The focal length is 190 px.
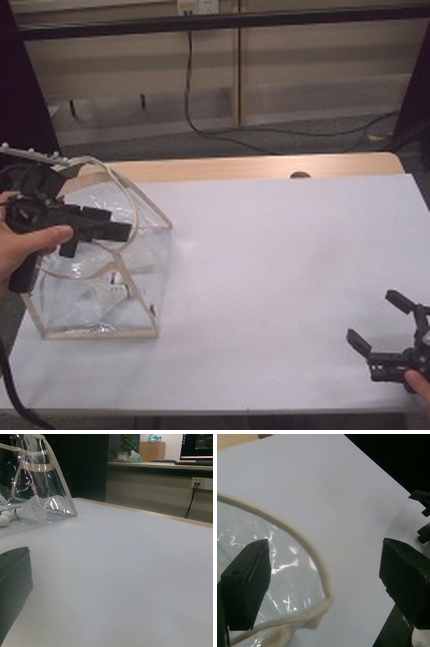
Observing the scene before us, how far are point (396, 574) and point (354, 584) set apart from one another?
0.317 metres

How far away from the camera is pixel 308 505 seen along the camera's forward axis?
438mm

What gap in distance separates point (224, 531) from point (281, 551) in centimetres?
10.6

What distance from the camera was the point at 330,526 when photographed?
436 millimetres

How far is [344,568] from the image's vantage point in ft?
1.312

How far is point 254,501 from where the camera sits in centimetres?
37.9

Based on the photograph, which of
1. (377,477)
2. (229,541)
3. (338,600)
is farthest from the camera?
(377,477)

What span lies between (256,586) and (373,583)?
1.204 feet

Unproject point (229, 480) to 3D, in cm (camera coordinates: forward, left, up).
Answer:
(37.6, 19.3, 12.2)

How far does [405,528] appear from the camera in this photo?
0.548 meters

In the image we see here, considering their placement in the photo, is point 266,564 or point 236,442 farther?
point 236,442

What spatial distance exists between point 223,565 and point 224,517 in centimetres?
8.9

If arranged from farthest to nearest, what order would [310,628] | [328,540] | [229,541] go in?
[328,540] > [229,541] > [310,628]

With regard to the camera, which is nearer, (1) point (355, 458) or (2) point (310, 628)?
(2) point (310, 628)

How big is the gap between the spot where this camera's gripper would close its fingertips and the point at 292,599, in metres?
0.235

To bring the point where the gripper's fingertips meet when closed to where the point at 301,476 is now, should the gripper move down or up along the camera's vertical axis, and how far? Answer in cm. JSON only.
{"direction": "up", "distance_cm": 16.6}

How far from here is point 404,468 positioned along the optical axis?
0.738 meters

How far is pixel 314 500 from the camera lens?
0.450m

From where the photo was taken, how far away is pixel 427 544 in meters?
0.549

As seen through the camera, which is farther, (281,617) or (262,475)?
(262,475)

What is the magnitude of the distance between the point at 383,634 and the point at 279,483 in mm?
495

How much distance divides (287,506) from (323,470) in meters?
0.172

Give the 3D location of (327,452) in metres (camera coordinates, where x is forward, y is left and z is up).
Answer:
(0.562, -0.011, 0.257)

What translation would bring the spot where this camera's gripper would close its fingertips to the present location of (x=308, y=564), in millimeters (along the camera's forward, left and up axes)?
(255, 28, -39)

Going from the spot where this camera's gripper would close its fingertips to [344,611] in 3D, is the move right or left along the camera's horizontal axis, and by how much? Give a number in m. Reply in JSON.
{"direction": "right", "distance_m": 0.038}

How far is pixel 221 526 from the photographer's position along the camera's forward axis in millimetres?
322

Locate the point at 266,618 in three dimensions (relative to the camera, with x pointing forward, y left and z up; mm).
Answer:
(290, 89, -120)
